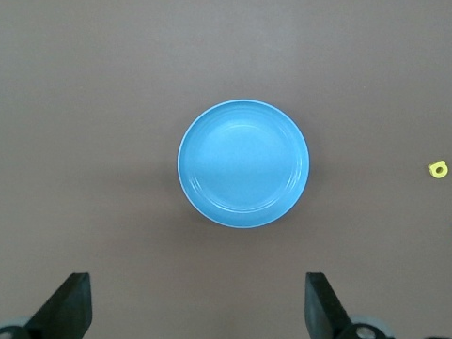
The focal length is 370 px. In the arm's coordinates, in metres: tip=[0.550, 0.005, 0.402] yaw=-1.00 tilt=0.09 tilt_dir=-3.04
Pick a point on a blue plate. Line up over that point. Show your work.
Blue plate: at (242, 158)
Going straight down, the gripper lands at: (225, 140)
Offset right in the picture ≈ 0.026 m
Offset up in the picture ≈ -0.028 m
Picture right, in the arm's axes = (cos(yaw), sin(yaw)) = (cos(-1.00), sin(-1.00)) = (0.540, -0.841)
Picture up, in the arm's axes = (-sin(yaw), cos(yaw)) = (0.841, 0.540)
Move = offset right * picture right + offset up * picture up = 0.026 * (0.540, -0.841) + (-0.028) * (0.841, 0.540) = (-0.010, -0.037) m
New position = tip + move = (0.550, 0.005) + (-0.010, -0.037) = (0.540, -0.032) m
Distance to move = sqrt((-0.010)^2 + (-0.037)^2) = 0.038 m
Lined up before the move (within 0.02 m)? 0.038 >= 0.02, so no
